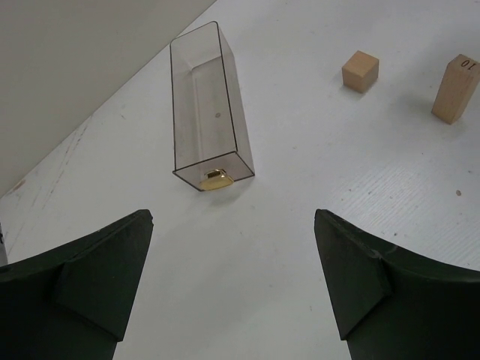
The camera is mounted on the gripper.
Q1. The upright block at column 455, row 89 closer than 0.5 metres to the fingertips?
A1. Yes.

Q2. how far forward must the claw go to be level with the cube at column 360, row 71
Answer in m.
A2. 0.227

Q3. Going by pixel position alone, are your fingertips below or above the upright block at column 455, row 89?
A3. Below.

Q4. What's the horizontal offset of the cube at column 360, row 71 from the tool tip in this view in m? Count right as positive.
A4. 0.142

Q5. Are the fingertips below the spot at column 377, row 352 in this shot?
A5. No.

